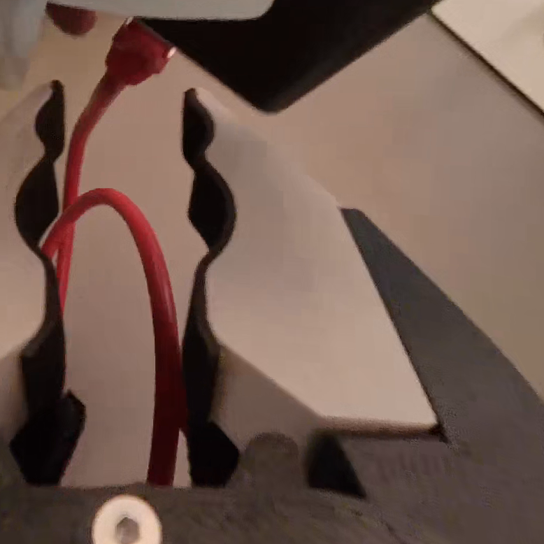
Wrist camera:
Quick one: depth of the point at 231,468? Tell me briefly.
It's 10.0 inches away.
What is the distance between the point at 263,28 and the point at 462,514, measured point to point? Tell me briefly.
Close to 2.4 inches.
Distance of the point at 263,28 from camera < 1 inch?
no
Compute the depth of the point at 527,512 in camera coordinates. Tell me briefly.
It's about 2.8 inches away.
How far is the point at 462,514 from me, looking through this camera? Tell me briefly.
2.7 inches from the camera.
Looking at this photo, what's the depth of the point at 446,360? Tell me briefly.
About 3.2 inches.
